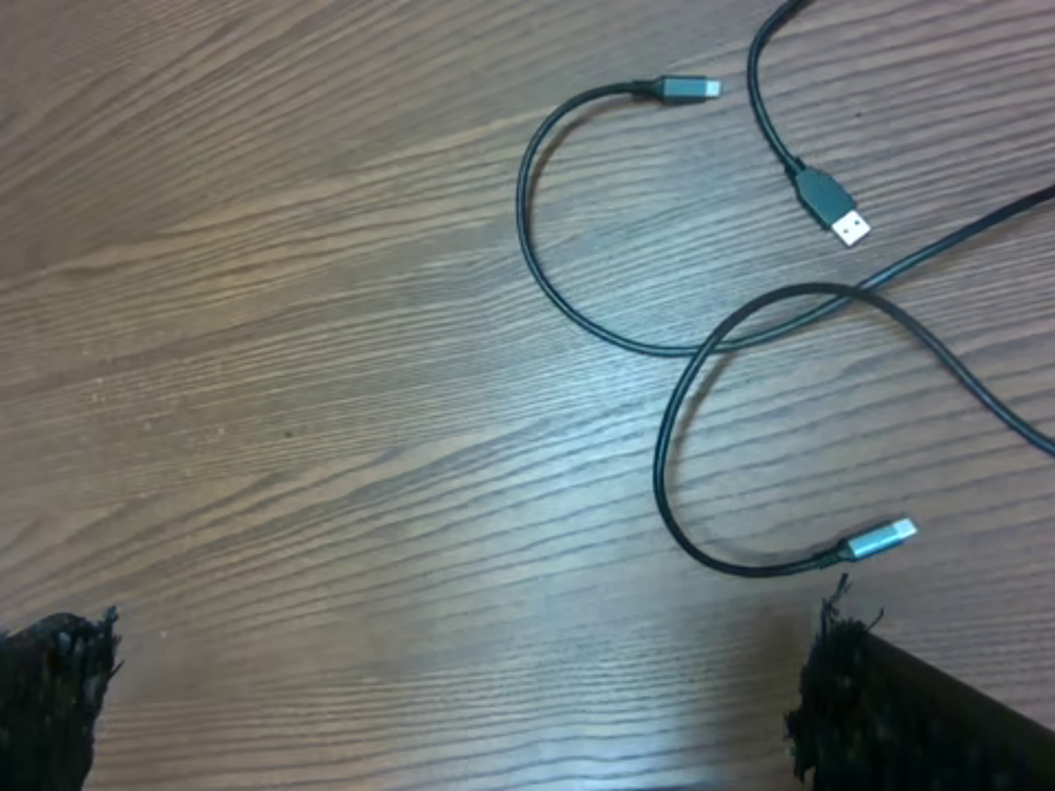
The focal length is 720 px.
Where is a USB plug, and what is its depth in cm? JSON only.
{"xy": [827, 198], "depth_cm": 32.6}
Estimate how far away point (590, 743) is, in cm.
34.6
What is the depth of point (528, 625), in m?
0.359
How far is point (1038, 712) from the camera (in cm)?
29.3
